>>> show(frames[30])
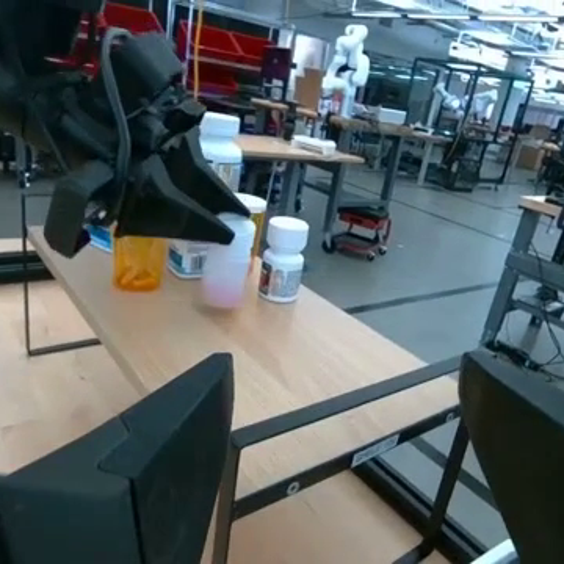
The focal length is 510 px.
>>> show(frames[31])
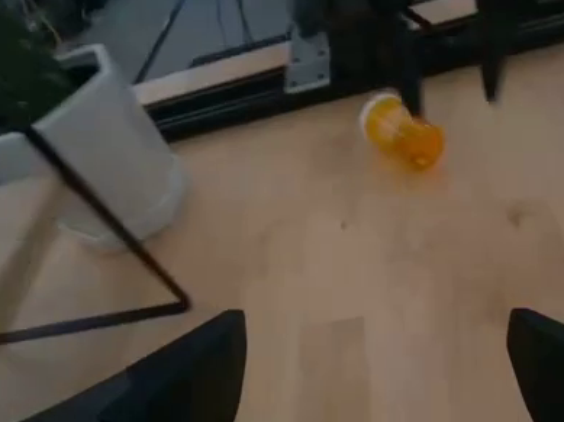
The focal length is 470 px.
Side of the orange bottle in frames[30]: left.
